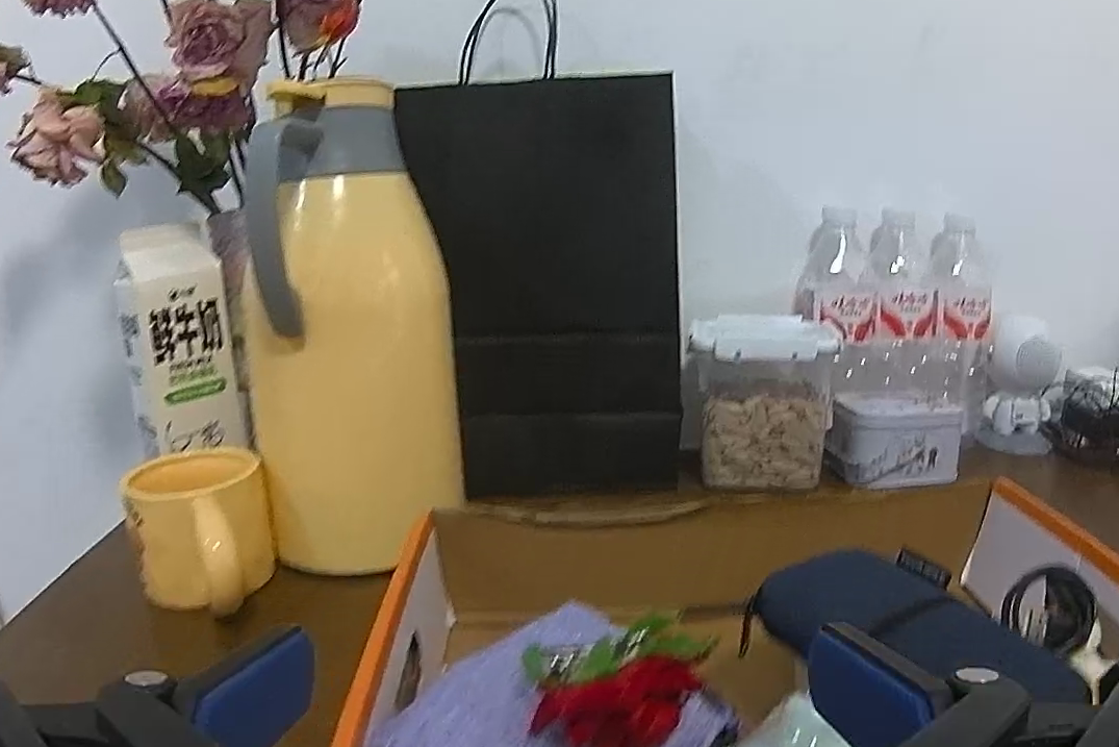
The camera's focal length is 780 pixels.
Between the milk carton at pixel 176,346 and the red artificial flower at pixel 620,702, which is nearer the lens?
the red artificial flower
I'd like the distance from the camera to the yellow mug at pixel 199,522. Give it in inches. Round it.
16 in
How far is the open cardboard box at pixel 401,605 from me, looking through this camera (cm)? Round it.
31 cm
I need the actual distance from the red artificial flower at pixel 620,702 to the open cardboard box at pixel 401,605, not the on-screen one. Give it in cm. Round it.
12 cm
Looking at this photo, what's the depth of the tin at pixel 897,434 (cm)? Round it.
59 cm
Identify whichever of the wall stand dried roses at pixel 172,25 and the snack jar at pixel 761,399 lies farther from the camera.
the snack jar
